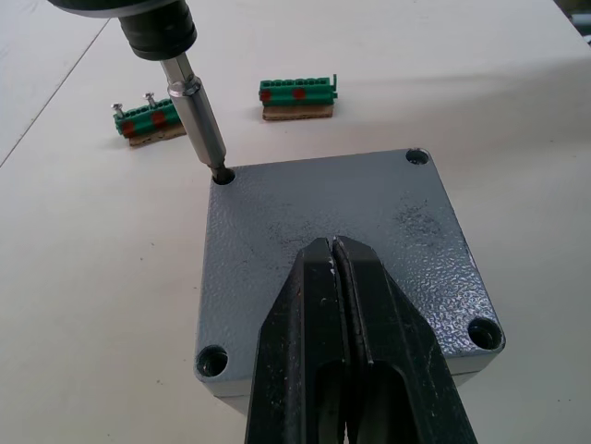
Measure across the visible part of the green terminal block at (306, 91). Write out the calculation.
True size ≈ 4.4 cm
Endpoints: (259, 96), (335, 89)
Apparent size = √((335 - 259)² + (96 - 89)²) = 76 px
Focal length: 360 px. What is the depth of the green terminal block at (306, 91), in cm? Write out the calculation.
Distance = focal length · true size / apparent size = 360 · 4.4 / 76 = 20.8 cm
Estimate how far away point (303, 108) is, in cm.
21.6
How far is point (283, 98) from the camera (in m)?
0.211
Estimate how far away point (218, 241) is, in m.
0.112
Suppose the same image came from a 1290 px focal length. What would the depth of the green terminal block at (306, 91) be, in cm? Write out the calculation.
Distance = focal length · true size / apparent size = 1290 · 4.4 / 76 = 74.7 cm
